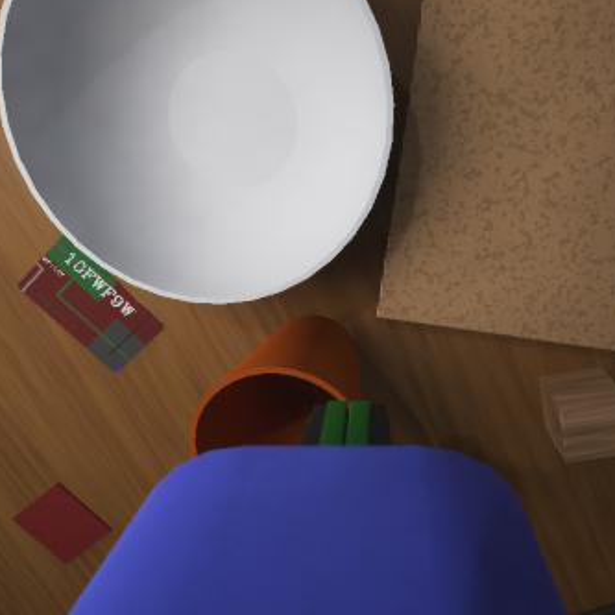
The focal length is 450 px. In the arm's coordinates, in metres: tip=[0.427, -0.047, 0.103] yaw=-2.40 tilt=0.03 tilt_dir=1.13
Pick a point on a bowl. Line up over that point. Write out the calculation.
Bowl: at (196, 111)
Spot straight below the gripper: (370, 292)
Error right in the picture ~ -0.100 m
Error up in the picture ~ 0.112 m
Picture right, in the arm's axes = (cos(yaw), sin(yaw)) = (cos(-2.40), sin(-2.40)) = (-0.737, -0.675)
Picture up, in the arm's axes = (-sin(yaw), cos(yaw)) = (0.675, -0.737)
Move = error right * picture right + error up * picture up = -0.100 * (-0.737, -0.675) + 0.112 * (0.675, -0.737) = (0.149, -0.015) m
Goal = tip + move = (0.427, -0.047) + (0.149, -0.015) = (0.576, -0.062) m
Length of the move = sqrt(0.149**2 + (-0.015)**2) = 0.150 m
Lined up to begin with (within 0.02 m)? 0.150 >= 0.02, so no
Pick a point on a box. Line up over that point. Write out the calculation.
Box: at (545, 135)
Spot straight below the gripper: (370, 292)
Error right in the picture ~ 0.097 m
Error up in the picture ~ 0.096 m
Picture right, in the arm's axes = (cos(yaw), sin(yaw)) = (cos(-2.40), sin(-2.40)) = (-0.737, -0.675)
Picture up, in the arm's axes = (-sin(yaw), cos(yaw)) = (0.675, -0.737)
Move = error right * picture right + error up * picture up = 0.097 * (-0.737, -0.675) + 0.096 * (0.675, -0.737) = (-0.007, -0.136) m
Goal = tip + move = (0.427, -0.047) + (-0.007, -0.136) = (0.420, -0.183) m
Length of the move = sqrt((-0.007)**2 + (-0.136)**2) = 0.136 m
Lined up to begin with (within 0.02 m)? 0.136 >= 0.02, so no
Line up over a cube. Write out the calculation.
Cube: at (586, 414)
Spot straight below the gripper: (370, 292)
Error right in the picture ~ 0.129 m
Error up in the picture ~ -0.063 m
Picture right, in the arm's axes = (cos(yaw), sin(yaw)) = (cos(-2.40), sin(-2.40)) = (-0.737, -0.675)
Picture up, in the arm's axes = (-sin(yaw), cos(yaw)) = (0.675, -0.737)
Move = error right * picture right + error up * picture up = 0.129 * (-0.737, -0.675) + (-0.063) * (0.675, -0.737) = (-0.138, -0.041) m
Goal = tip + move = (0.427, -0.047) + (-0.138, -0.041) = (0.289, -0.088) m
Length of the move = sqrt((-0.138)**2 + (-0.041)**2) = 0.144 m
Lined up to begin with (within 0.02 m)? 0.144 >= 0.02, so no
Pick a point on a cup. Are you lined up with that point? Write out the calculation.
Cup: at (277, 396)
Spot straight below the gripper: (370, 292)
Error right in the picture ~ -0.061 m
Error up in the picture ~ -0.065 m
Picture right, in the arm's axes = (cos(yaw), sin(yaw)) = (cos(-2.40), sin(-2.40)) = (-0.737, -0.675)
Picture up, in the arm's axes = (-sin(yaw), cos(yaw)) = (0.675, -0.737)
Move = error right * picture right + error up * picture up = -0.061 * (-0.737, -0.675) + (-0.065) * (0.675, -0.737) = (0.001, 0.089) m
Goal = tip + move = (0.427, -0.047) + (0.001, 0.089) = (0.428, 0.042) m
Length of the move = sqrt(0.001**2 + 0.089**2) = 0.089 m
Lined up (within 0.02 m)? 0.089 >= 0.02, so no
